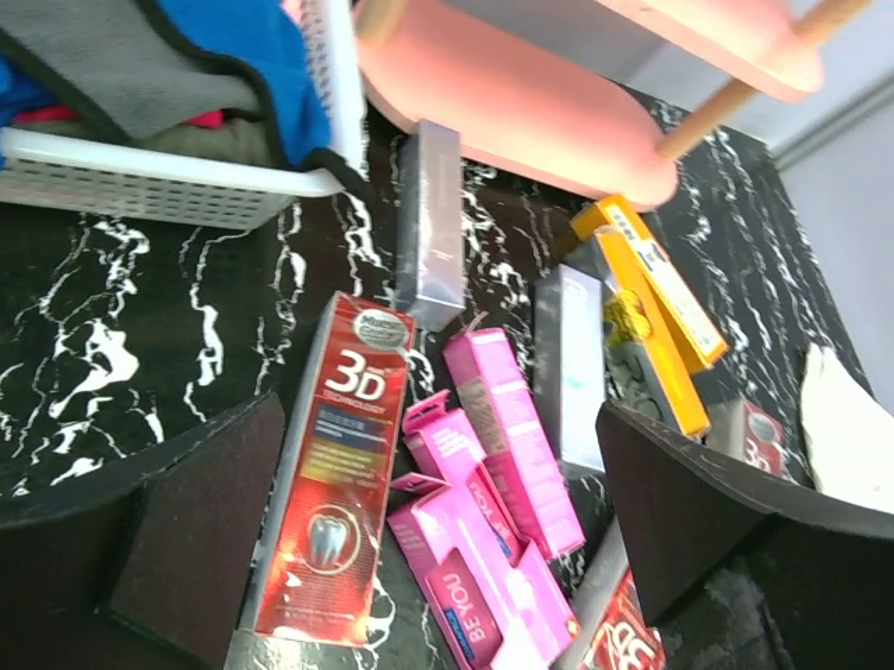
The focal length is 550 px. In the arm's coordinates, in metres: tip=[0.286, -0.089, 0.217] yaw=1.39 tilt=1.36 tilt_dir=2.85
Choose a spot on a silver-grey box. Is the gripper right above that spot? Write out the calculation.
Silver-grey box: pixel (429, 293)
Going straight down, the gripper lands at: (294, 505)
Gap right in the image ≈ 0.070 m
Gap up in the image ≈ 0.145 m
Image right, in the arm's axes = (cos(yaw), sin(yaw)) = (cos(1.39), sin(1.39)) = (0.180, 0.984)
Image up, in the arm's axes = (-sin(yaw), cos(yaw)) = (-0.984, 0.180)
Move = gap right × image right + gap up × image up = 0.070 × (0.180, 0.984) + 0.145 × (-0.984, 0.180) = (-0.130, 0.095) m
New position = tip + move = (0.286, -0.089) + (-0.130, 0.095) = (0.156, 0.006) m
Distance to move = √((-0.130)² + 0.095²) = 0.161 m
Lined up (within 0.02 m)? 0.161 ≥ 0.02, so no
